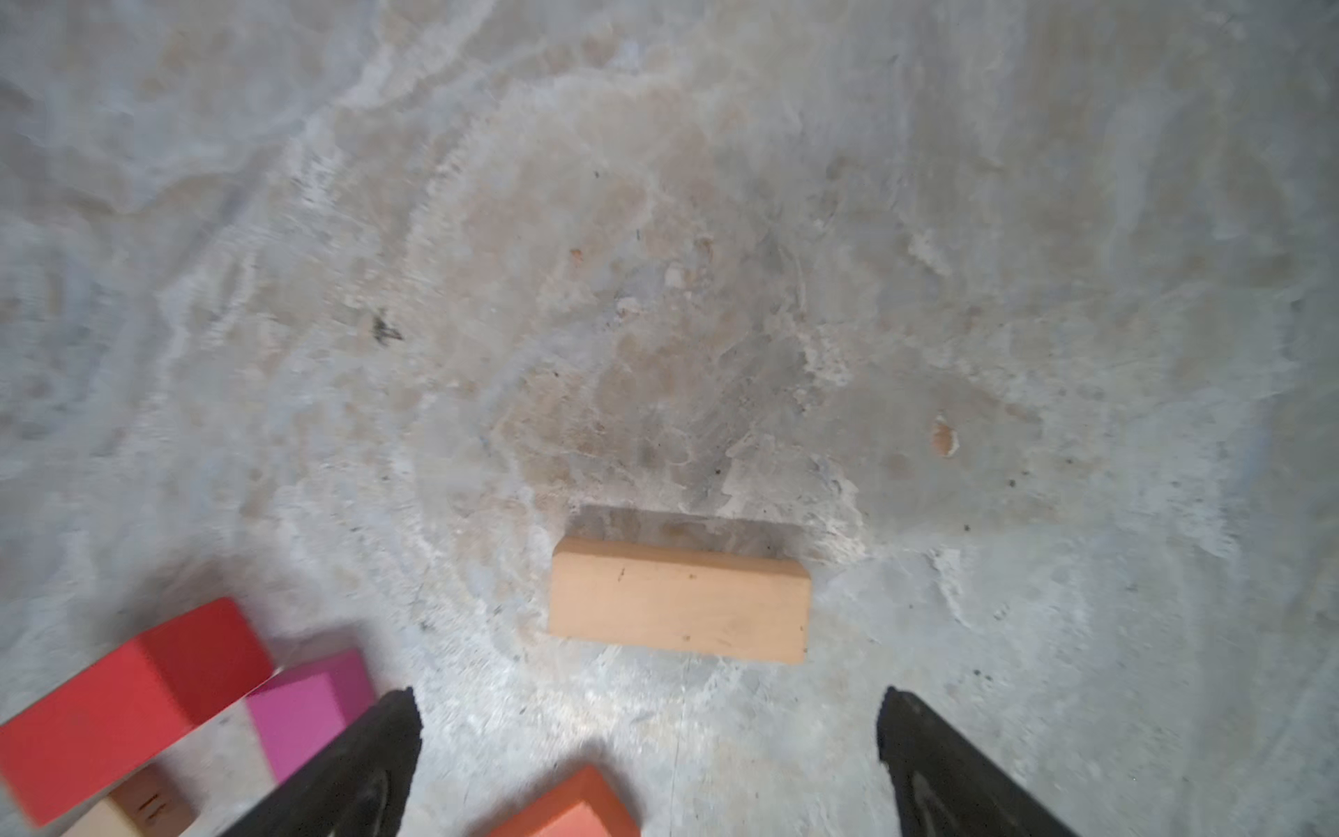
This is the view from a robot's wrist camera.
Query: How long is the tan block located at 676,600 please, in cm? Answer in JSON.
Result: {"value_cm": 7.5}
Query: I want to know how far the orange block located at 579,809 is from the camera. [cm] Answer in JSON.
Result: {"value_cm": 14.3}
Query: How far is it from the tan block located at 676,600 over to the orange block located at 579,809, in cm? Answer in JSON.
Result: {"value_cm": 6.8}
